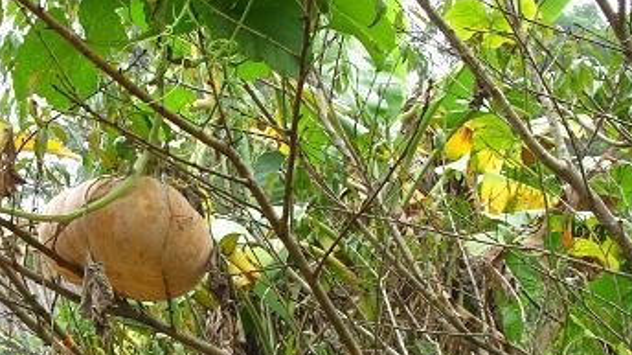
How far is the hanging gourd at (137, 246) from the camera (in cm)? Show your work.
Edge pixels: (38, 239), (212, 240)
True size ≈ 21.4 cm
Size in the image = √((212 − 38)² + (240 − 239)²) = 174 px
Focal length ≈ 1190 px
Distance from the camera = focal length × true size / size in the image = 1190 × 21.4 / 174 = 146.4 cm
